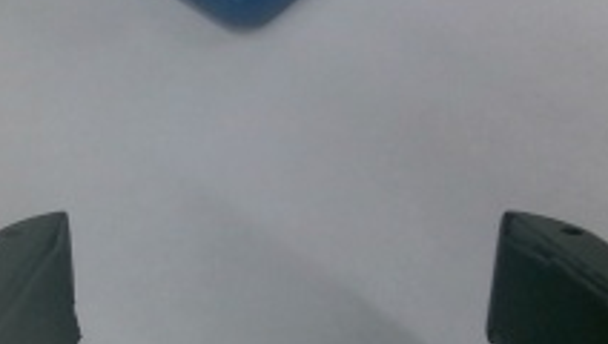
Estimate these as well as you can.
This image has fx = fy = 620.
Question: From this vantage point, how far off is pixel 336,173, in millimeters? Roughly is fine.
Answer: 155 mm

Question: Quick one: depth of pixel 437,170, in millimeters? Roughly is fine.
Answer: 156 mm

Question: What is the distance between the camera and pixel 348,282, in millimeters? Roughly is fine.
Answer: 142 mm

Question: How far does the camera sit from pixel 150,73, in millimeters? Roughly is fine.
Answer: 169 mm

